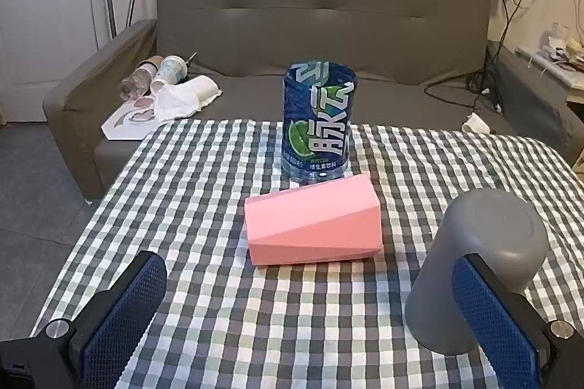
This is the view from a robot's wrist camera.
### Suppose the fingers open to 29 millimeters. Is the pink box at (325, 222) too wide to slip between them?
yes

### Does sliding the blue drink container at (319, 92) across to the checked cloth at (263, 380) bring it closer to the camera or take it farther from the camera?
closer

### If the blue drink container at (319, 92) were slid to the pink box at (325, 222), which way would it move in the image, down or up?
down

### Ignoring horizontal offset, is the blue drink container at (319, 92) down or up from the checked cloth at (263, 380) in the frame?
up

